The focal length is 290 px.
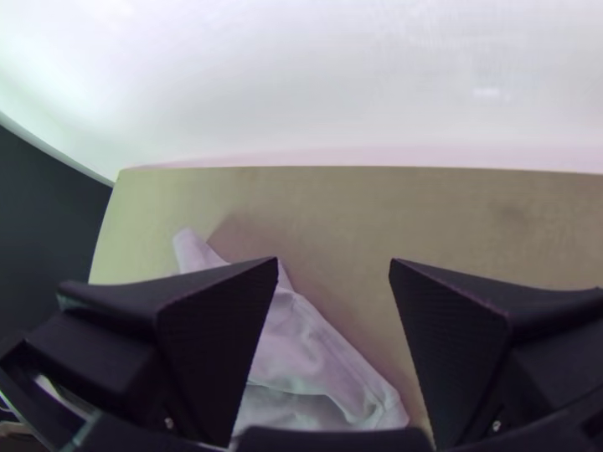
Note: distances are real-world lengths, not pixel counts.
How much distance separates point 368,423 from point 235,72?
0.331 meters

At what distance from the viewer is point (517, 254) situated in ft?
0.559

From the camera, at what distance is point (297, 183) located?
1.006 ft

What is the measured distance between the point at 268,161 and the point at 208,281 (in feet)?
0.977

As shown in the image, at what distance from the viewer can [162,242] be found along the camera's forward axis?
1.434 ft

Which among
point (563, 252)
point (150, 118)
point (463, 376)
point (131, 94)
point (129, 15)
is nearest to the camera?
point (463, 376)

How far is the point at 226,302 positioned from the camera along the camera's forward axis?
0.233ft

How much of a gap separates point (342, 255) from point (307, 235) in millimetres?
44

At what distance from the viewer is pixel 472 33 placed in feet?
0.405

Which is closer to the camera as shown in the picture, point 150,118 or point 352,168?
point 352,168

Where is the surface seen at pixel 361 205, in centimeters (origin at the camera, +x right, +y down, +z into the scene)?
(5.4, -1.8, 25.7)

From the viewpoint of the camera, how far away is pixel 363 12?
0.458ft

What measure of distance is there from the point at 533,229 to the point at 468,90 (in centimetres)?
12.0

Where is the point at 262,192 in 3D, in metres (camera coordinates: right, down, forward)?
(-0.046, -0.038, 0.333)

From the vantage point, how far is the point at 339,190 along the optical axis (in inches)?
10.82

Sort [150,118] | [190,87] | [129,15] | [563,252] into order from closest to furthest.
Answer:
[563,252]
[129,15]
[190,87]
[150,118]

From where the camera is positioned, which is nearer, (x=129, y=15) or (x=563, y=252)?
(x=563, y=252)

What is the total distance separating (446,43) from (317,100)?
13.0cm

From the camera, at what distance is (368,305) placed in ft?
0.753

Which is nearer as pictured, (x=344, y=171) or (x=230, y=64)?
(x=230, y=64)

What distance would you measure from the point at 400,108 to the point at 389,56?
0.059m

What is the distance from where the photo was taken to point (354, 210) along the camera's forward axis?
0.260 meters

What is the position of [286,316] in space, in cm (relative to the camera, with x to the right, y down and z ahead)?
(-1.5, 8.1, 24.9)
